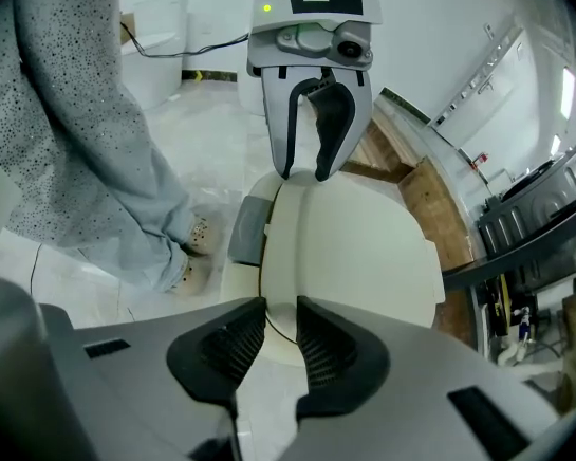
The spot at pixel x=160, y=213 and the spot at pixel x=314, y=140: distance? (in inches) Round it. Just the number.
37
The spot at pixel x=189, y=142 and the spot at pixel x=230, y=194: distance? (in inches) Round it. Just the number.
15
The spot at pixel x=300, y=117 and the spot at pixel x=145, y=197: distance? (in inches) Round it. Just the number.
43
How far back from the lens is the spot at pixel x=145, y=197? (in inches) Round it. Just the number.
12
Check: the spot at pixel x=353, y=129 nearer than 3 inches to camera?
No
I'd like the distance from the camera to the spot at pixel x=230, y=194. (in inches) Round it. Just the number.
24
